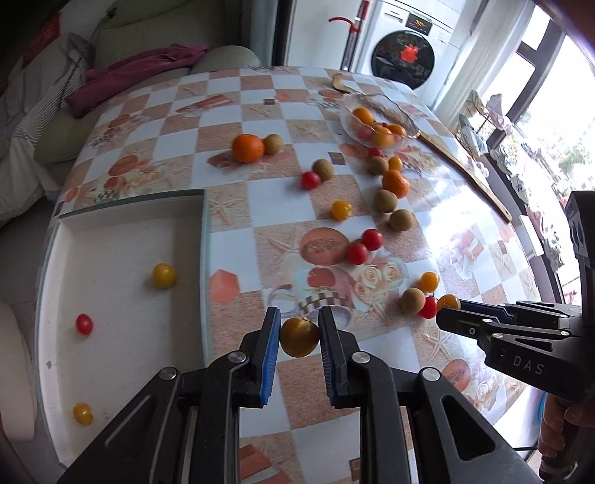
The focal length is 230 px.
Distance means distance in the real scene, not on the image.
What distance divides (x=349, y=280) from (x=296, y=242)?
61 mm

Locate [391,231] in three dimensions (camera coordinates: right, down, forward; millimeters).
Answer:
(104, -25, 244)

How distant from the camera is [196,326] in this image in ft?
0.557

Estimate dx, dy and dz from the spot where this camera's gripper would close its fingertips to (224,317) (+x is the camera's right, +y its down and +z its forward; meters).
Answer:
(-0.063, 0.019, 0.051)

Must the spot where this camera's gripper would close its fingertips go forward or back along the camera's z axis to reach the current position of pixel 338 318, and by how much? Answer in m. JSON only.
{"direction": "forward", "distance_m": 0.065}

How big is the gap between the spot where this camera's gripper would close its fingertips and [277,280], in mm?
75

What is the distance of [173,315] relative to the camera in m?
0.170

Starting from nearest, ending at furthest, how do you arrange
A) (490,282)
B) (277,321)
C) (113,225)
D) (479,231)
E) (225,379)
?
(225,379), (277,321), (113,225), (490,282), (479,231)

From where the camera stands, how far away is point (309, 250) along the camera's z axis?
0.722ft

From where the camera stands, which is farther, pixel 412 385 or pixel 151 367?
pixel 151 367

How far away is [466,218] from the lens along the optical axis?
0.917 ft

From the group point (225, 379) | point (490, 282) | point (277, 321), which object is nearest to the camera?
point (225, 379)

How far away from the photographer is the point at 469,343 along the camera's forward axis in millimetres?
196

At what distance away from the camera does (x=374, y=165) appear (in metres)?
0.268

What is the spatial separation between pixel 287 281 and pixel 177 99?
0.405 metres

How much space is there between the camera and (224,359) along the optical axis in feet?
0.248

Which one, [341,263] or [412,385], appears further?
[341,263]

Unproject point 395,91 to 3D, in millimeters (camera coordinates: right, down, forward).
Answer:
(244, -414, 437)

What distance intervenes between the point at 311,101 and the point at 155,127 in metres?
0.275

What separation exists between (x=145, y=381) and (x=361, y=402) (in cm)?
17.7

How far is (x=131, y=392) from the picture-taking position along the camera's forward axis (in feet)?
0.426

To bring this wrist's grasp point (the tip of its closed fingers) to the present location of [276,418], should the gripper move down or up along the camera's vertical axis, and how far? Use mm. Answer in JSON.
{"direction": "down", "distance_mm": 98}

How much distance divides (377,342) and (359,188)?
0.580ft

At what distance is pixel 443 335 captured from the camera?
19.9cm

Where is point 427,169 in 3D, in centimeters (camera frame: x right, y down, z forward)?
(20.5, -13.6, 31.1)

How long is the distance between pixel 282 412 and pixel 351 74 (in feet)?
2.135

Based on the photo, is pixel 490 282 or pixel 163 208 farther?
pixel 490 282
